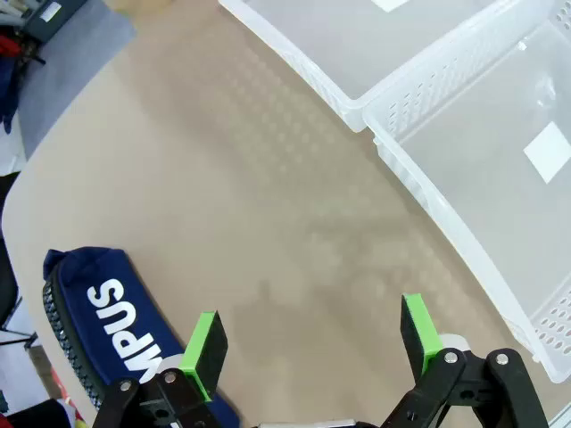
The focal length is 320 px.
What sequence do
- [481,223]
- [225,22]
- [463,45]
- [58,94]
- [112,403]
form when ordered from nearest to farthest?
[112,403] → [463,45] → [481,223] → [225,22] → [58,94]

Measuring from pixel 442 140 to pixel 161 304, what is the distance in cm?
27.8

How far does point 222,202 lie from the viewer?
26.9 cm

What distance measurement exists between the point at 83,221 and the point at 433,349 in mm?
344

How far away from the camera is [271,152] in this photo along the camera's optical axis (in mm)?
264

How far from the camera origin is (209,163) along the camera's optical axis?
0.903 ft

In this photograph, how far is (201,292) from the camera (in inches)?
10.44

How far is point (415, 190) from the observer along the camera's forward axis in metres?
0.212

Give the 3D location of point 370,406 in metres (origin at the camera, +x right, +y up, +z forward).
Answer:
(0.067, -0.150, 0.225)

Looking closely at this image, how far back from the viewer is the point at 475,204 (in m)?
0.221

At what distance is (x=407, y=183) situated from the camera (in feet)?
0.717

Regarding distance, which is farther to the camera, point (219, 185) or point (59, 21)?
point (59, 21)

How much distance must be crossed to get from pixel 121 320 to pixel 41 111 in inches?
86.61

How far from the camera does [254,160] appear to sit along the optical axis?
26.6 centimetres

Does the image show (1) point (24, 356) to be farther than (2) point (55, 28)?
No

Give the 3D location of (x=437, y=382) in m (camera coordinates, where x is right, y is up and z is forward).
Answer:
(0.041, -0.045, 0.074)

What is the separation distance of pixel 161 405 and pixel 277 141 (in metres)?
0.218
